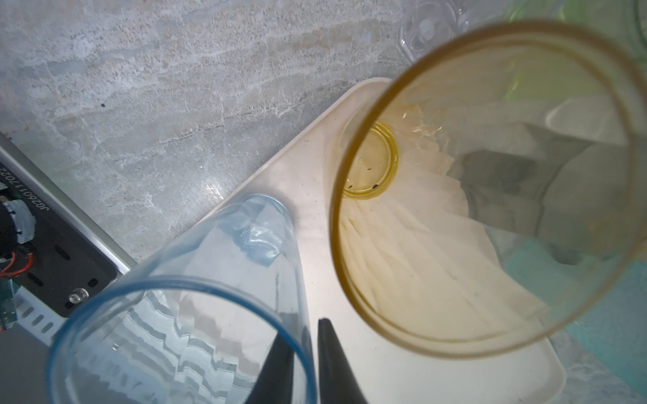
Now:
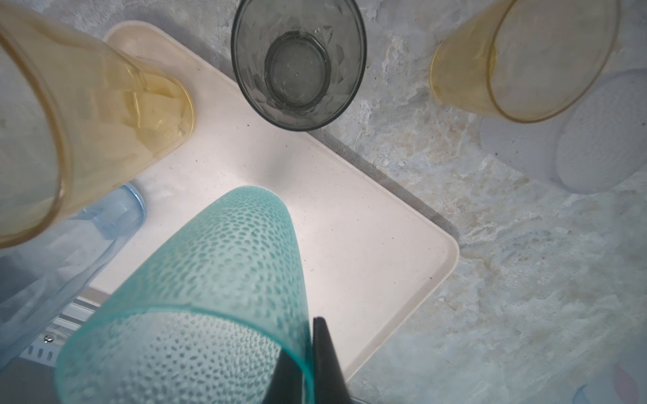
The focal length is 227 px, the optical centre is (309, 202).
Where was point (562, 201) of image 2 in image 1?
out of view
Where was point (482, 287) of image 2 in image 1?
out of view
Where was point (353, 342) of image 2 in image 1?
out of view
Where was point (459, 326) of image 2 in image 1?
out of view
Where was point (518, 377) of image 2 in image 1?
out of view
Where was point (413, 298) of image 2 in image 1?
out of view
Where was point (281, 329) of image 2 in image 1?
moved
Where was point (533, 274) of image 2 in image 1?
out of view
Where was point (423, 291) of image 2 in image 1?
out of view
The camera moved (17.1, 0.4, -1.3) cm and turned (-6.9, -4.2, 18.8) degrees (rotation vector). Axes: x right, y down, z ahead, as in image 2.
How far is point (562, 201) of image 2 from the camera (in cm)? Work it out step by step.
In image 1: out of view, so can't triangulate
Depth by eye ≈ 25.8 cm
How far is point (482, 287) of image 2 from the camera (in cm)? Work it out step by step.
In image 1: out of view, so can't triangulate
Depth by eye ≈ 29.5 cm
